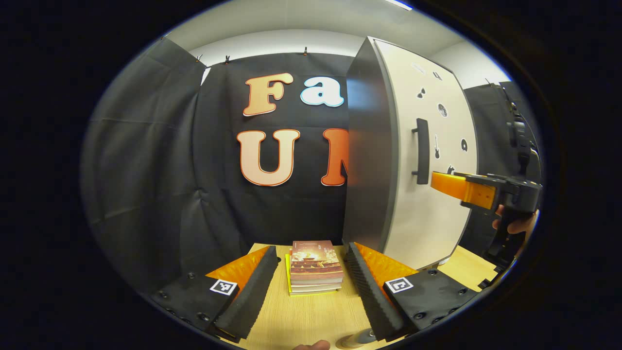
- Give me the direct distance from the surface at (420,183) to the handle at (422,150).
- approximately 6.9 cm
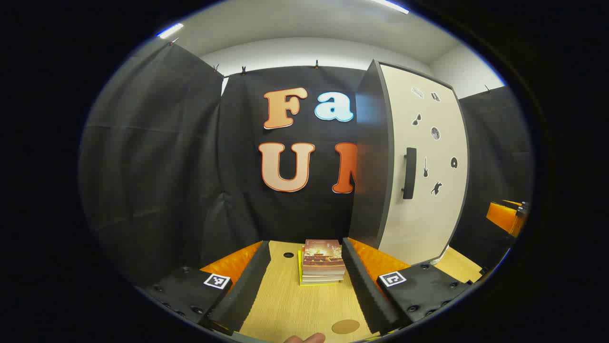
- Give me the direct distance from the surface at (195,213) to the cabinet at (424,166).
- approximately 100.5 cm
